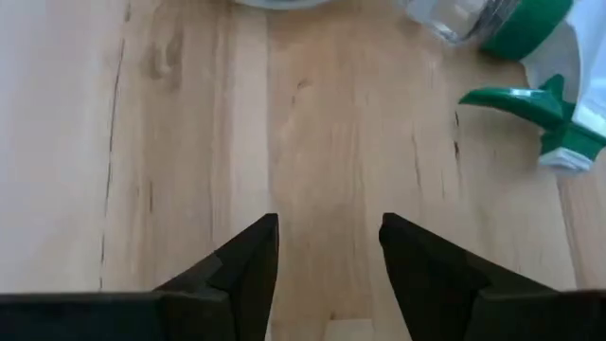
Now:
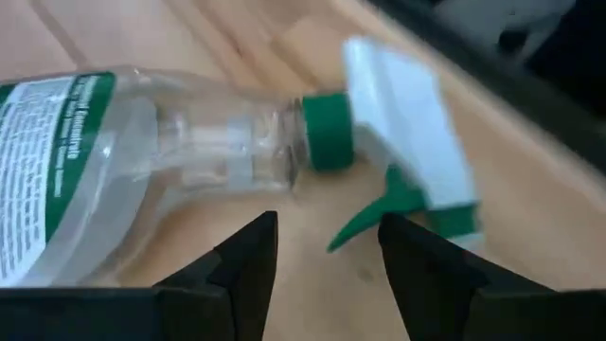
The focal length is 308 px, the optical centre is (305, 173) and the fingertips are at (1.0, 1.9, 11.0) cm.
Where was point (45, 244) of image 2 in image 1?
out of view
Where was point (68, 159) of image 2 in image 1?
out of view
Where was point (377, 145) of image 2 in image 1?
[569, 53]
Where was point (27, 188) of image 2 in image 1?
out of view
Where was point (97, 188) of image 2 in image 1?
out of view
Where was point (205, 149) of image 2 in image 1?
out of view
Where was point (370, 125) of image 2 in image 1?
[574, 32]
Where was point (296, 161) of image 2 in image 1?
[480, 28]
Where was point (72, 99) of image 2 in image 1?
out of view
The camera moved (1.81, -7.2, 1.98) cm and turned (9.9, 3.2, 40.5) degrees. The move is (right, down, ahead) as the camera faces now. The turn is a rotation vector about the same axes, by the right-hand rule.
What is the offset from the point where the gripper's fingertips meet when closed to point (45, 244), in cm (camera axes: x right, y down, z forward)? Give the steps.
In image 1: out of view, so can't triangulate
Depth ≈ 11.7 cm
Right of the camera = (x - centre x) * depth / focal length = (45 - 305) * 11.7 / 308 = -9.9 cm
Down from the camera = (y - centre y) * depth / focal length = (244 - 173) * 11.7 / 308 = 2.7 cm
From the fingertips = (right, down, depth) - fingertips = (-9.9, 2.7, 11.7) - (1.0, 1.9, 11.0) = (-10.9, 0.8, 0.7) cm
Would closing now pinch that exact spot? no
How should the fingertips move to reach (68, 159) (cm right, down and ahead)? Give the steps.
In image 1: out of view, so can't triangulate
Depth ≈ 12.1 cm
Right of the camera ≈ -9.5 cm
Down from the camera ≈ -0.6 cm
From the fingertips = (right, down, depth) - fingertips = (-9.5, -0.6, 12.1) - (1.0, 1.9, 11.0) = (-10.5, -2.5, 1.1) cm
Would closing now pinch that exact spot? no
